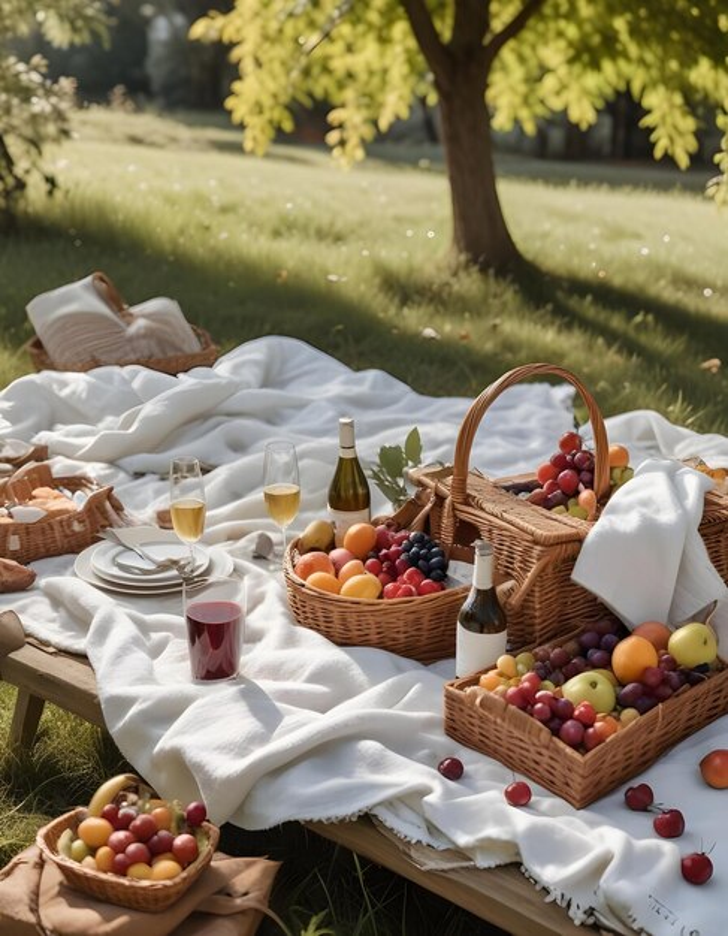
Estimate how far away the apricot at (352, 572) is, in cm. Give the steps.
Edge pixels: (338, 578), (363, 563)
Actual size ≈ 7.8 cm
Size in the image = √((363 - 338)² + (578 - 563)²) = 29 px
Focal length ≈ 1260 px
Depth = focal length · actual size / size in the image = 1260 · 7.8 / 29 = 338.9 cm
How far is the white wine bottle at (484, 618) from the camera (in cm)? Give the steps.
Edge pixels: (483, 540), (479, 673)
Actual size ≈ 32.0 cm
Size in the image = √((483 - 479)² + (673 - 540)²) = 133 px
Depth = focal length · actual size / size in the image = 1260 · 32.0 / 133 = 303.2 cm
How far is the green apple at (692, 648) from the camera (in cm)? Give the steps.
Edge pixels: (667, 647), (717, 647)
Actual size ≈ 12.1 cm
Size in the image = 717 - 667 = 50 px
Depth = focal length · actual size / size in the image = 1260 · 12.1 / 50 = 304.9 cm
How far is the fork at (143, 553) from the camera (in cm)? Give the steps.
Edge pixels: (100, 532), (181, 570)
Actual size ≈ 26.3 cm
Size in the image = √((181 - 100)² + (570 - 532)²) = 89 px
Depth = focal length · actual size / size in the image = 1260 · 26.3 / 89 = 372.3 cm
